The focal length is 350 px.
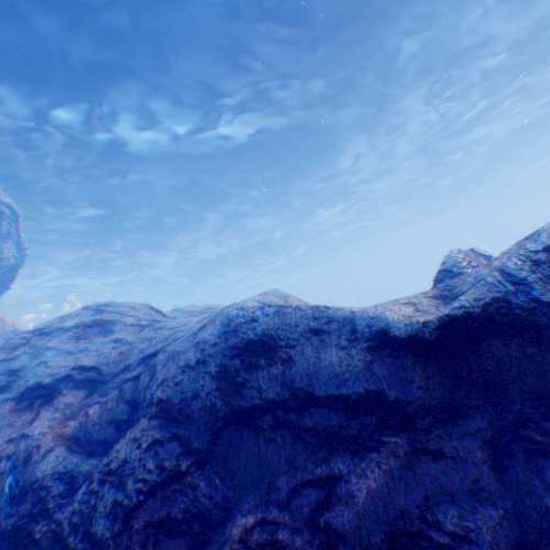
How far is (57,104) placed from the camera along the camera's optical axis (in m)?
11.5

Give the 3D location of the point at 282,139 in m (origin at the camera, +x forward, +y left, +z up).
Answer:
(17.53, -0.35, 6.63)

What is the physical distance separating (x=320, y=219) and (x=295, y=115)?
55.3 ft

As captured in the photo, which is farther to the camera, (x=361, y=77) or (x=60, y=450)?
(x=361, y=77)

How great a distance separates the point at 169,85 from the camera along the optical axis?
39.9 ft

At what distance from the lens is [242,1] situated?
10054 millimetres

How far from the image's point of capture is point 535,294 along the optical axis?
320 cm

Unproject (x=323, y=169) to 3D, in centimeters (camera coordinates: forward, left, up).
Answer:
(2222, -299, 656)

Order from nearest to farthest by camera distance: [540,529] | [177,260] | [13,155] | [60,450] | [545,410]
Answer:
[540,529], [545,410], [60,450], [13,155], [177,260]

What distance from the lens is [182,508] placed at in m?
3.43

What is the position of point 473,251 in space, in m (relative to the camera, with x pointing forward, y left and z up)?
(6.96, -3.88, 0.46)

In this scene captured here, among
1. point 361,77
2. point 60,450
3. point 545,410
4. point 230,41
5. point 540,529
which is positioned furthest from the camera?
point 361,77

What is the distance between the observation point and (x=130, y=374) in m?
5.39

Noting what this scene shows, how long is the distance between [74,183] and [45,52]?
7.10 metres

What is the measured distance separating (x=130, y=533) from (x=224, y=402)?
1.46 meters

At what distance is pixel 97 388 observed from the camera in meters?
5.57

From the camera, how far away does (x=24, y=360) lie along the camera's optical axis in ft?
20.6

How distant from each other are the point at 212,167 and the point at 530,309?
55.6ft

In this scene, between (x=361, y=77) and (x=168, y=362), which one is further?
(x=361, y=77)

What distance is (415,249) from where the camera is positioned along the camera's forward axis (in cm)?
7101

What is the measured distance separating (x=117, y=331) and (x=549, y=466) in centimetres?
670

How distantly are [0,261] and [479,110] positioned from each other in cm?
2475

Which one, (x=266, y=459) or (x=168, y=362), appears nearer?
(x=266, y=459)
